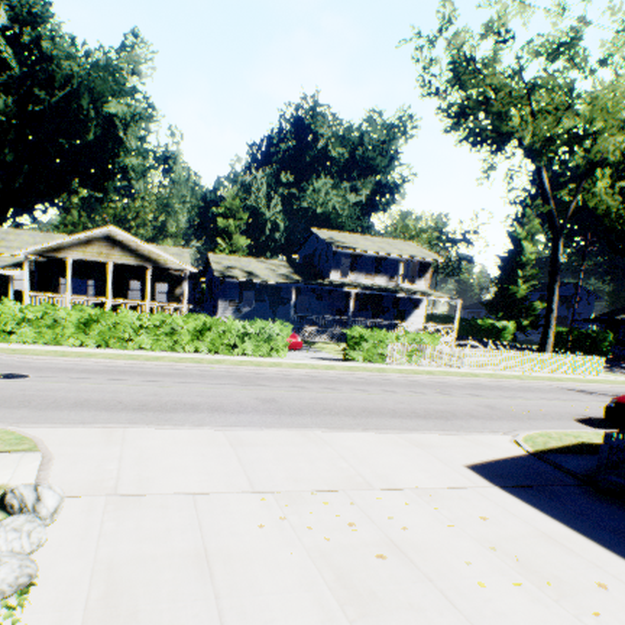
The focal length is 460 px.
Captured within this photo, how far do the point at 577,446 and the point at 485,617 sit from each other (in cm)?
878

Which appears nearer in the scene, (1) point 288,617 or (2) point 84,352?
(1) point 288,617

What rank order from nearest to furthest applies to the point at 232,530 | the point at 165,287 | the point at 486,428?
1. the point at 232,530
2. the point at 486,428
3. the point at 165,287

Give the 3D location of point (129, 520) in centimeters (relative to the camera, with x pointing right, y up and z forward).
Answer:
(-243, -276, 565)

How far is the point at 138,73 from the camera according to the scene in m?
58.6

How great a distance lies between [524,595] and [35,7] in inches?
2527

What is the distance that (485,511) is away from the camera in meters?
7.43

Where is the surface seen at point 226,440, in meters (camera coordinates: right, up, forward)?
(-1.82, -2.70, 9.32)

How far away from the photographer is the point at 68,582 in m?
4.24

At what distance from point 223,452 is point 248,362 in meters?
12.4

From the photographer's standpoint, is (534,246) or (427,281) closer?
(427,281)

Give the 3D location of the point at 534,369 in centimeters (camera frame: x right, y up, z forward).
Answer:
(1313, -361, 2898)

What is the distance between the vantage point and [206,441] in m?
9.07

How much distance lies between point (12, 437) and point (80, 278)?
27626 mm

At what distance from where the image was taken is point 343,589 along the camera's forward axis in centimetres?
480

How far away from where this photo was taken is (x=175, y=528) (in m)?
5.59

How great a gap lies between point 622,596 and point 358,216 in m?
58.3

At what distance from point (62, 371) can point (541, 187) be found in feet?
97.7

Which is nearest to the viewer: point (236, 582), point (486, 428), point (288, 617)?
point (288, 617)

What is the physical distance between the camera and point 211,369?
18518mm

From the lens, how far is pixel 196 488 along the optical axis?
690cm

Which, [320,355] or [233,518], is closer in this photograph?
[233,518]

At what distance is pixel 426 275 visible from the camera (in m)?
46.6
